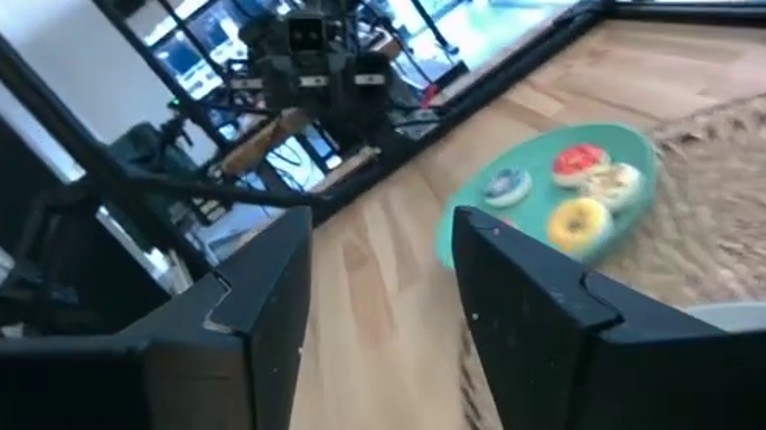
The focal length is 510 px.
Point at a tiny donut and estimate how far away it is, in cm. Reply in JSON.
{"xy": [580, 225], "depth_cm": 37.8}
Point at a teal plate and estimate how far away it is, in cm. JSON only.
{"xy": [628, 148], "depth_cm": 42.9}
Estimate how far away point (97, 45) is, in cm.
290.2
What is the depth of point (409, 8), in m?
4.478
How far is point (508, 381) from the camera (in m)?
0.085
